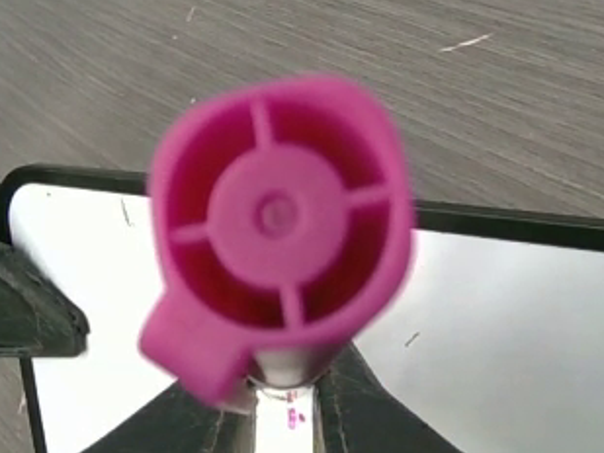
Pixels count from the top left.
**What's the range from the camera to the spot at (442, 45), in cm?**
36.9 centimetres

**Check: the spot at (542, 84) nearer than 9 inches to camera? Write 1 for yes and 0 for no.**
0

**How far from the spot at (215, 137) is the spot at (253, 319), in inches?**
0.6 inches

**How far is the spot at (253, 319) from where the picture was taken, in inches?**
2.6 inches

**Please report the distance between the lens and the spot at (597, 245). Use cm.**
14.2 centimetres

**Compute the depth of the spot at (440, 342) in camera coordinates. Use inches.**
6.8 inches

